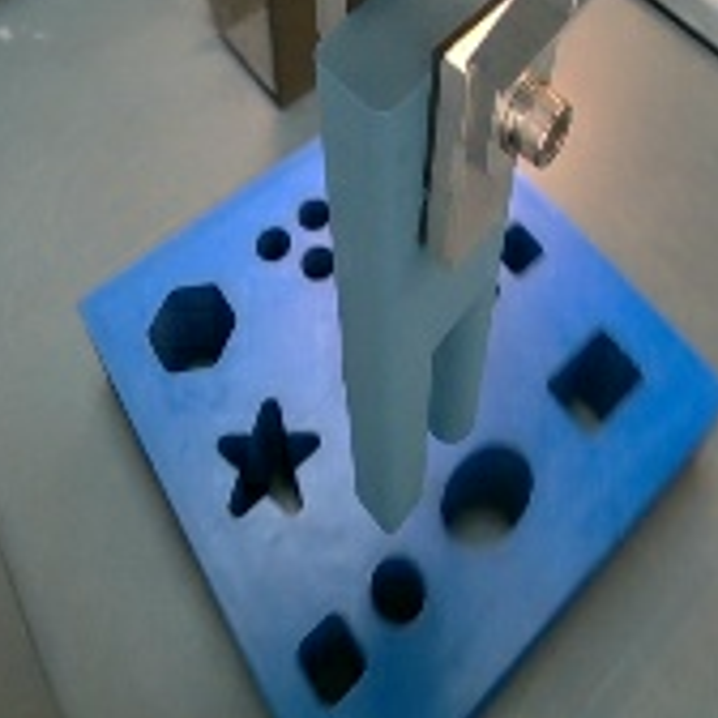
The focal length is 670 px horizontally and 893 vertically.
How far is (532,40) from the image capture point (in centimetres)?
10.5

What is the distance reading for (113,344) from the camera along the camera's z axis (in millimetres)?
328

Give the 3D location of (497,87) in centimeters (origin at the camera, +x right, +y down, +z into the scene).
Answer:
(2.2, -3.3, 10.6)

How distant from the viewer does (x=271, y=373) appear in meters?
0.32

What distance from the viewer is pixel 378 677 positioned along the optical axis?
262mm

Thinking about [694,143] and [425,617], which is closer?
[425,617]

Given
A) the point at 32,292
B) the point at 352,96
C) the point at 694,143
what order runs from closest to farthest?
the point at 352,96, the point at 32,292, the point at 694,143

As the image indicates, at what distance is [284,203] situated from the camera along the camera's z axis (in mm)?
367

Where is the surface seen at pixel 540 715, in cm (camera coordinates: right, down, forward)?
(8.1, 11.9, 30.1)

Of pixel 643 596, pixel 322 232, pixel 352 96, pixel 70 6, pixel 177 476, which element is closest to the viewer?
pixel 352 96

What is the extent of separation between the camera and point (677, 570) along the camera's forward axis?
1.074ft

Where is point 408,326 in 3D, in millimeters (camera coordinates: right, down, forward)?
(12, -6, 158)

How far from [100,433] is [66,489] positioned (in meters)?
0.03

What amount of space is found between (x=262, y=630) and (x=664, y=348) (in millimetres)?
213

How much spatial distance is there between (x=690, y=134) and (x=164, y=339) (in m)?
0.37

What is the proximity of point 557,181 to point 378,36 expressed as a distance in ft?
1.15

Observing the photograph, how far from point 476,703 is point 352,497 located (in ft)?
0.26

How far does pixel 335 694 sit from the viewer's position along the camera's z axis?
0.969 ft

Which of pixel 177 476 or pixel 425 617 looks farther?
pixel 177 476

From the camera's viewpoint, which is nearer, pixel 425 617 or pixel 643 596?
pixel 425 617

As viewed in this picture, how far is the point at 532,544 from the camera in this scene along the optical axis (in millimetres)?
282

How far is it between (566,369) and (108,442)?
0.787 ft

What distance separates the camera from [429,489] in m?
0.29
